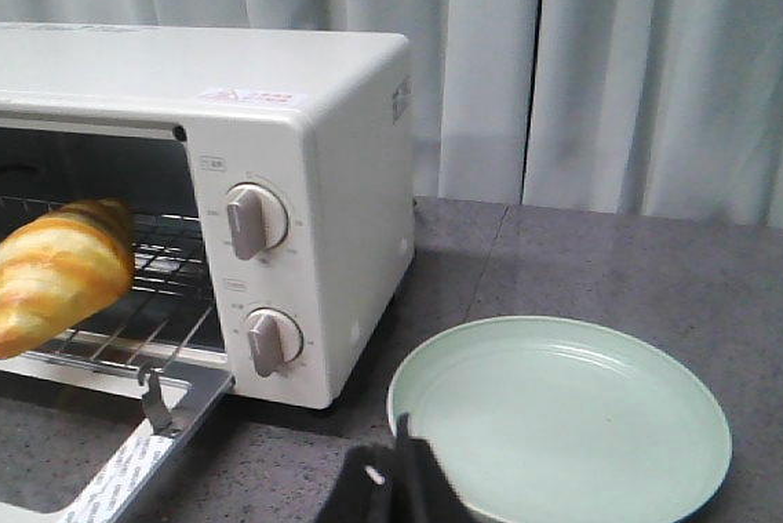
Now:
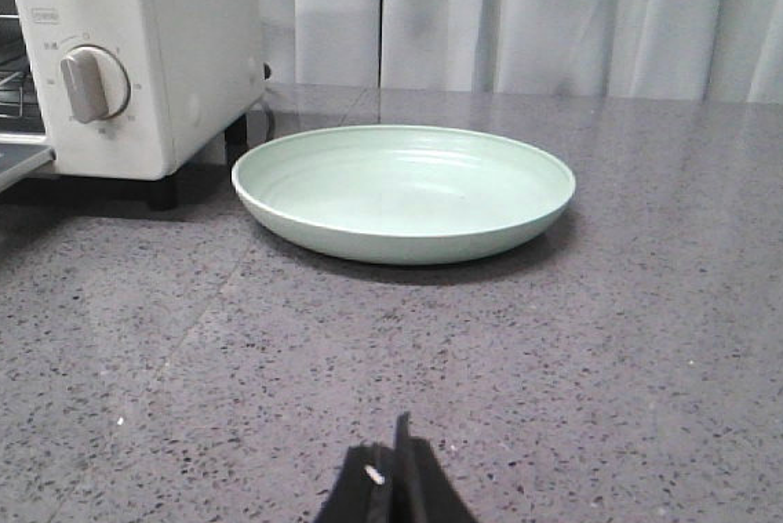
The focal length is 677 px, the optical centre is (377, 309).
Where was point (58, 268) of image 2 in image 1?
[237, 505]
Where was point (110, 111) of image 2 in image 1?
[285, 359]
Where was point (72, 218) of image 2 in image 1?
[245, 425]
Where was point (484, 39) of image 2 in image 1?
[635, 163]
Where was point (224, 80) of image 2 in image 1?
[380, 281]
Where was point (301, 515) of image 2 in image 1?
out of view
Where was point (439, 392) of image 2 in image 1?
out of view
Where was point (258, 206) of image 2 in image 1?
hidden
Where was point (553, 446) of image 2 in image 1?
out of view
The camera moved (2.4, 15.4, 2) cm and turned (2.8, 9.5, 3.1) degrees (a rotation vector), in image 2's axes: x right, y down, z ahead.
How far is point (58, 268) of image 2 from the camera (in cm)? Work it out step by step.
Same point in image 1: (237, 505)
Lens distortion: small
With the camera's turn undone = (237, 505) rotated by (-2.8, -9.5, -3.1) degrees = (124, 563)
Disparity in y = 563 - 268 = 295 px
Pixels from centre = 563 - 309 = 254 px
Depth = (focal length * move down - pixels from centre * move ahead) / disparity = (677 * 15.4 - 254 * 2) / 295 = (10425.8 - 508) / 295 = 9917.8 / 295 = 33.6 cm
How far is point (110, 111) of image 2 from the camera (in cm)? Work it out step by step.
Same point in image 1: (285, 359)
Lens distortion: small
With the camera's turn undone = (285, 359) rotated by (-2.8, -9.5, -3.1) degrees = (170, 403)
Disparity in y = 403 - 111 = 292 px
Pixels from centre = 403 - 309 = 94 px
Depth = (focal length * move down - pixels from centre * move ahead) / disparity = (677 * 15.4 - 94 * 2) / 292 = (10425.8 - 188) / 292 = 10237.8 / 292 = 35.1 cm
